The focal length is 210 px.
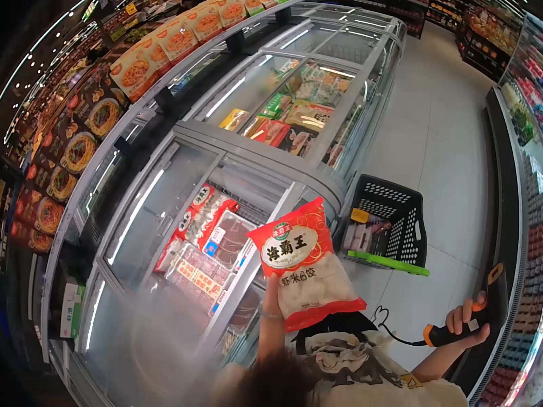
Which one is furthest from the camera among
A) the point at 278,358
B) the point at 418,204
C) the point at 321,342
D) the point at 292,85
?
the point at 292,85

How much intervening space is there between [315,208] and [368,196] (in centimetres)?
92.9

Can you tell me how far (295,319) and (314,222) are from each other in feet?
0.64

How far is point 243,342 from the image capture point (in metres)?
0.68

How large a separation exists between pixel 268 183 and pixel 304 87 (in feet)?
2.58

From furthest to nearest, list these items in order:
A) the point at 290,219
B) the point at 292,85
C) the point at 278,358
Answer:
the point at 292,85 > the point at 290,219 > the point at 278,358

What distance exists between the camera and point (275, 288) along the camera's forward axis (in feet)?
1.20

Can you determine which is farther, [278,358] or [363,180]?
[363,180]

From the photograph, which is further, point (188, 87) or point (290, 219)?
point (188, 87)

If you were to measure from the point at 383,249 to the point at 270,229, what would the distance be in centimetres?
111.3

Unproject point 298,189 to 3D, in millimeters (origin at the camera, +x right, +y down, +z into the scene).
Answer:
(84, -44, 654)

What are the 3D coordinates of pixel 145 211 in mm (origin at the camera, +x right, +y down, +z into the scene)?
(-590, 34, 846)

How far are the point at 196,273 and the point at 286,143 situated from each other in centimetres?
75.3

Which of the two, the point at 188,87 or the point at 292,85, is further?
the point at 292,85

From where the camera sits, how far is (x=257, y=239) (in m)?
0.41

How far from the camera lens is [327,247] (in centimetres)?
34.0

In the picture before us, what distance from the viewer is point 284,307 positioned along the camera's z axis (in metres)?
0.36

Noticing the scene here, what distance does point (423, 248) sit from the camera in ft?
2.38

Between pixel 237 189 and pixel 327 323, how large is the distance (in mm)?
692

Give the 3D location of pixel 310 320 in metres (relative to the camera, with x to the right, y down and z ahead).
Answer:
(0.070, 0.226, 0.351)

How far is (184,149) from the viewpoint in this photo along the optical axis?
90.9 centimetres

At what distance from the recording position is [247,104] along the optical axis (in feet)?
3.89

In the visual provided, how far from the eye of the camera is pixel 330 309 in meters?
0.32
